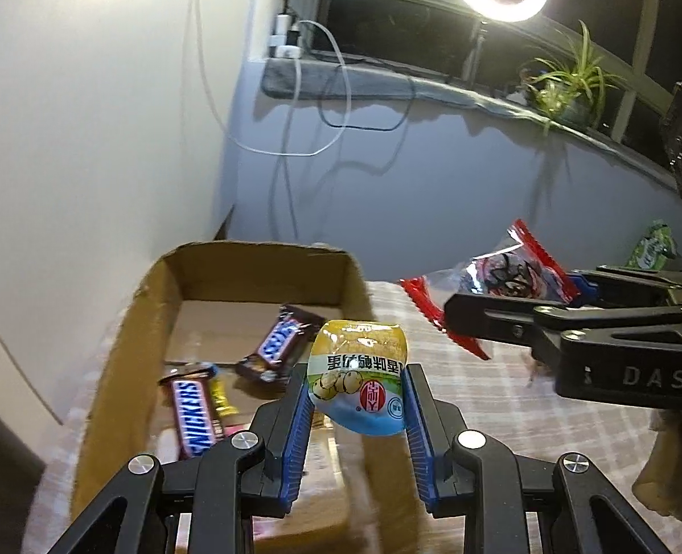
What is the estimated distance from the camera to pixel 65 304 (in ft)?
0.704

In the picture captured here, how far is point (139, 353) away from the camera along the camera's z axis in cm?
21.5

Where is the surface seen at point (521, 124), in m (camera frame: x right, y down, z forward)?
(0.387, -0.335, 0.637)

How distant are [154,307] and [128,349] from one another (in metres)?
0.055

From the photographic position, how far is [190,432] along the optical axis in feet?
0.524

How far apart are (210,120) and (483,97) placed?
0.528 metres

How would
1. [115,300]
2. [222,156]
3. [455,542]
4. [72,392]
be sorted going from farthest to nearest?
1. [222,156]
2. [115,300]
3. [72,392]
4. [455,542]

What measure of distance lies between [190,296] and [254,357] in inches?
4.22

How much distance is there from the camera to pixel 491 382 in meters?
0.286

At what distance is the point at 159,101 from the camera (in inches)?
12.51

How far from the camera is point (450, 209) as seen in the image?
0.767 metres

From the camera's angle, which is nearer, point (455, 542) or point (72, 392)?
point (455, 542)

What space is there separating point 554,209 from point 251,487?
35.72 inches

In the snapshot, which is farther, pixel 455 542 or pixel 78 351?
pixel 78 351

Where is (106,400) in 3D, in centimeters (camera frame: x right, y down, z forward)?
(-13.8, 7.1, 16.2)

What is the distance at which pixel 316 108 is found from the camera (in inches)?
25.14

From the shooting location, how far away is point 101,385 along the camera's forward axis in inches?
6.45

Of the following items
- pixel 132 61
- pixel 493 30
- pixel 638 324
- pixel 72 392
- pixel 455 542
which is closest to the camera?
pixel 638 324

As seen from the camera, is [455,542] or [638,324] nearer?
[638,324]

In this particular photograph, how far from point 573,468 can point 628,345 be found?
0.126ft

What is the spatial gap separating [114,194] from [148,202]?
0.076 meters

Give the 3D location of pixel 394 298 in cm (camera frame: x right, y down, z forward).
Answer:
(5.6, 2.2, 36.2)

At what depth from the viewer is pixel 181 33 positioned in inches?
12.21
